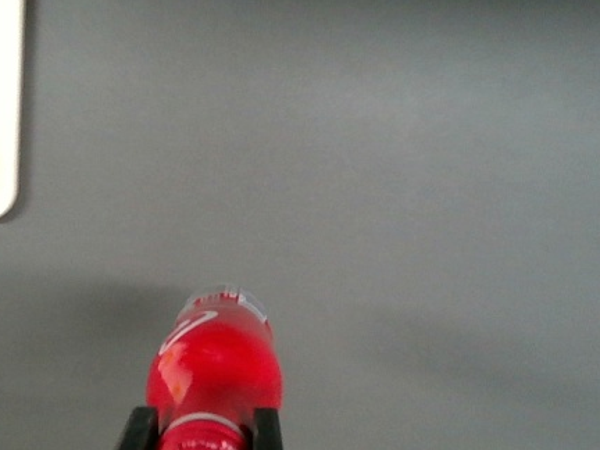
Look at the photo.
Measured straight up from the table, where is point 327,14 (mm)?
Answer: 0
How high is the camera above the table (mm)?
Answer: 488
